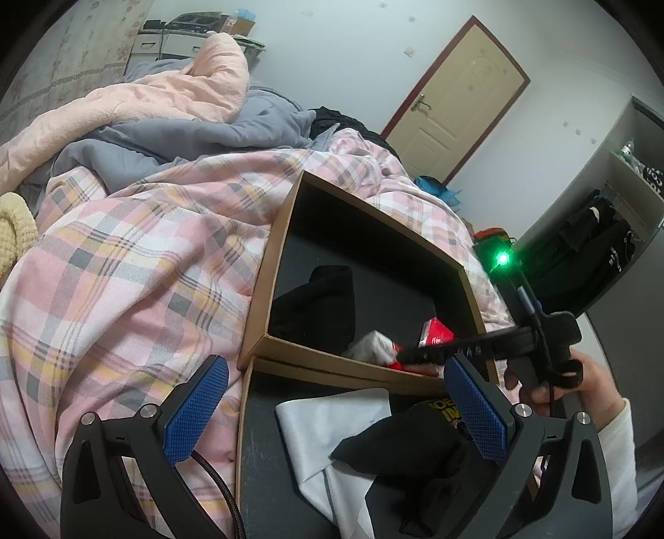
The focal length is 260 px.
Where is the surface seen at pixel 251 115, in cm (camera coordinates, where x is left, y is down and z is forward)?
(16.0, -31.9, 39.5)

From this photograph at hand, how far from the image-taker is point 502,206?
5.470 ft

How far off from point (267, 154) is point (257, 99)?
11.42 inches

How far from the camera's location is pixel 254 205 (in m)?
0.293

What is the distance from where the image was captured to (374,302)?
0.351m

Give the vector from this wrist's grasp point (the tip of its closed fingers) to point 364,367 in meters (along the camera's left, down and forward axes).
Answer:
(-0.023, 0.031, 0.055)

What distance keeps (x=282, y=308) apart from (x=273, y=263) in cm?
5.1

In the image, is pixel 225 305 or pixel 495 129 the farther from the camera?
pixel 495 129

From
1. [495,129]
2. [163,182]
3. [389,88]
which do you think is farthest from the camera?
[495,129]

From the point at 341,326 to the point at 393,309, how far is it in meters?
0.142

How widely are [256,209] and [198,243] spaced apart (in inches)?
5.17

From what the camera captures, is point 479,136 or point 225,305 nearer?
point 225,305

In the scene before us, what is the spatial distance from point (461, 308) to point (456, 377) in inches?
13.15

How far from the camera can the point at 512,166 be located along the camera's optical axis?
5.280ft

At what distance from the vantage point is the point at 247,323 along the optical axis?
203 millimetres

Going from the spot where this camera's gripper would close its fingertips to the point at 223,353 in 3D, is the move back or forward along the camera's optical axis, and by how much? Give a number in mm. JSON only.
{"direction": "forward", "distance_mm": 32}

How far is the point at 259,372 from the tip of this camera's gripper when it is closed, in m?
0.090

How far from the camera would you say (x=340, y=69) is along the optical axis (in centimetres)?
143.8

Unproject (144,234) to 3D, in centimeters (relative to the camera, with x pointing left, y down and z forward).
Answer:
(13.7, -3.3, 14.4)

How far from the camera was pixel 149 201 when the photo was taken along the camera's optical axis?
175 mm

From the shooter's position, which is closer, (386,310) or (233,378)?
(233,378)

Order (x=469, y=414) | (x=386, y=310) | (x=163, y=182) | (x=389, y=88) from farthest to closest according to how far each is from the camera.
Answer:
(x=389, y=88) → (x=386, y=310) → (x=163, y=182) → (x=469, y=414)

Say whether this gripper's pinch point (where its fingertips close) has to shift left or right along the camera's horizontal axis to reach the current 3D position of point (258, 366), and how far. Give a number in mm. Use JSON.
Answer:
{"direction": "left", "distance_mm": 58}

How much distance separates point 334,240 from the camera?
1.218 ft

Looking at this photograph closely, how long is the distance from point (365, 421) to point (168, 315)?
0.577ft

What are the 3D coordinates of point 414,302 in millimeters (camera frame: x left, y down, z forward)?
(-132, 35, 410)

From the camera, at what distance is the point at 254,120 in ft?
1.243
